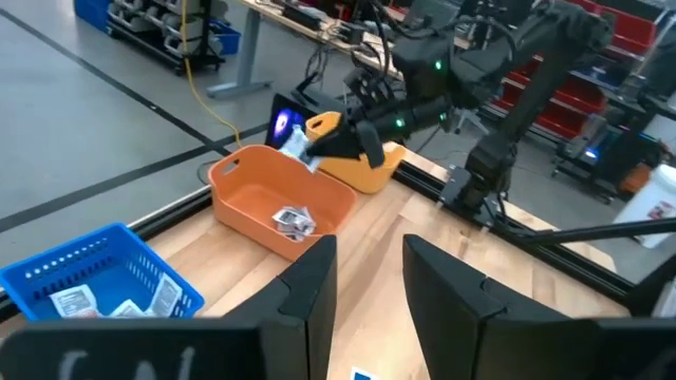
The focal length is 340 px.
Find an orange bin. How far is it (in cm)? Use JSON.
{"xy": [261, 181], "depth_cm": 60.0}
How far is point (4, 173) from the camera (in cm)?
148.8
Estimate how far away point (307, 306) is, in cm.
6.2
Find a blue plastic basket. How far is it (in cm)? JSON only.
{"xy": [107, 260], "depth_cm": 39.4}
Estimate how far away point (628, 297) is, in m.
0.666
